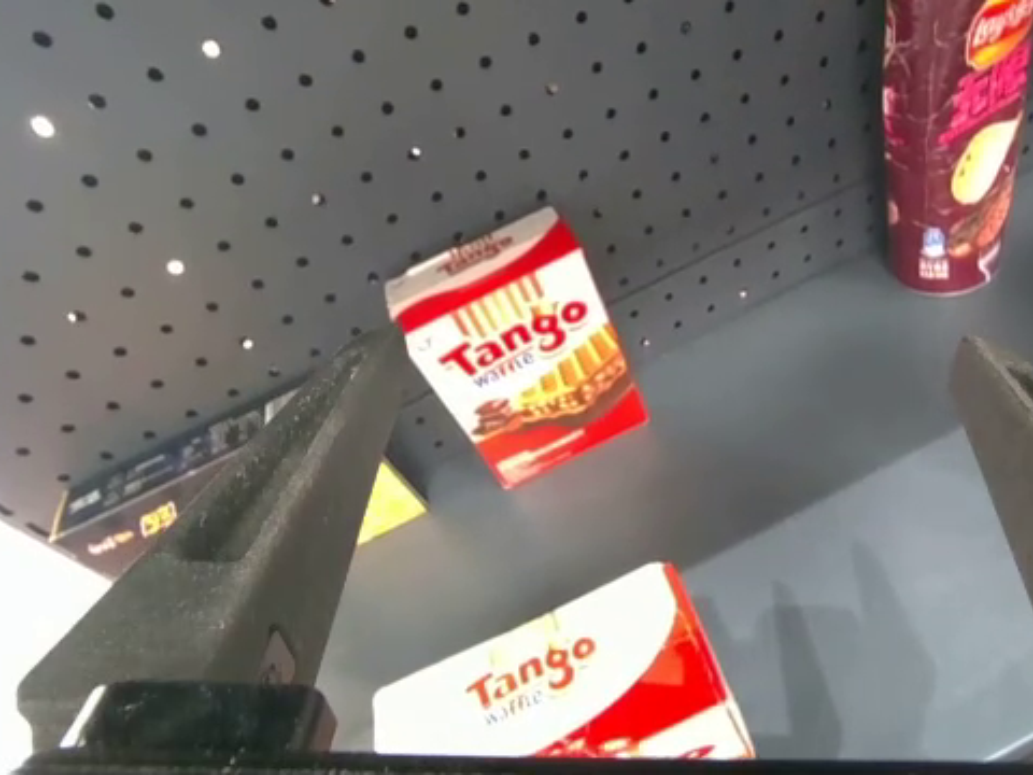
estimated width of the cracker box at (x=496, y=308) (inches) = 4
